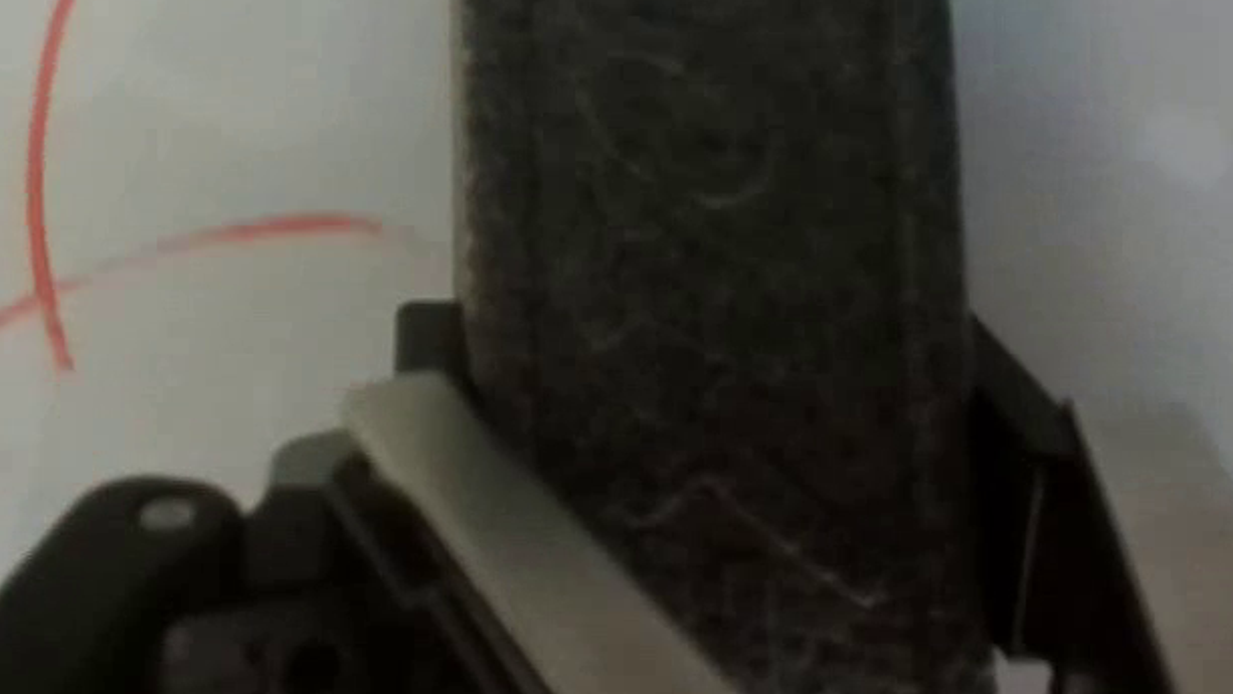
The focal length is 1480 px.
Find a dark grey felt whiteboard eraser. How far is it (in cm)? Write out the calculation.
Position in the image: (713, 304)
Edges: (457, 265), (959, 236)
Span in pixels = sqrt((959 - 457)^2 + (265 - 236)^2) = 503 px
Physical span ≈ 4.8 cm
Depth = focal length * physical span / span in pixels = 1480 * 4.8 / 503 = 14.1 cm
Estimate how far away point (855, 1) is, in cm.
14.1
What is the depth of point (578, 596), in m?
0.098
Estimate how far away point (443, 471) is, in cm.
12.1
